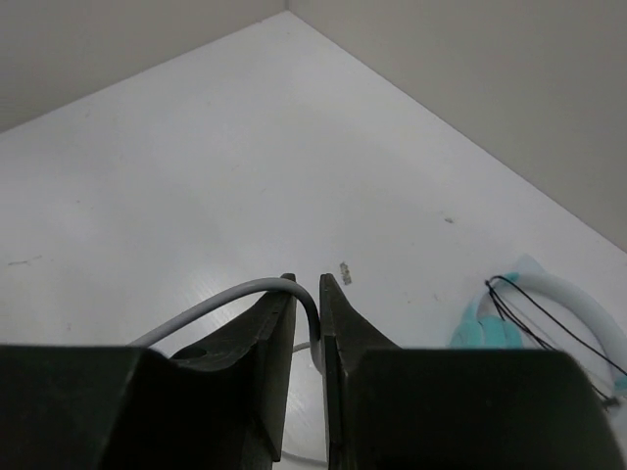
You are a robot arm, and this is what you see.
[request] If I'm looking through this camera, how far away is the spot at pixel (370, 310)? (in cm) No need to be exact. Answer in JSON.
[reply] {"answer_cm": 46}
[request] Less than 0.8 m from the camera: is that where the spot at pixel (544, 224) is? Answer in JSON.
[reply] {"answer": true}
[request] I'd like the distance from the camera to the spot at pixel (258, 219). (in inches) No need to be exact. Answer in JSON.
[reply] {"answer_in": 21}
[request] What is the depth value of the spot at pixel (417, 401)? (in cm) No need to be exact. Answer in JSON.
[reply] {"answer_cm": 3}
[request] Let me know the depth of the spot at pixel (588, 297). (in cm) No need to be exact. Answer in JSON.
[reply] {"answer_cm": 44}
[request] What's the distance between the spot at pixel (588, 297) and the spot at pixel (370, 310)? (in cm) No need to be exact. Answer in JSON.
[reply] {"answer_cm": 25}
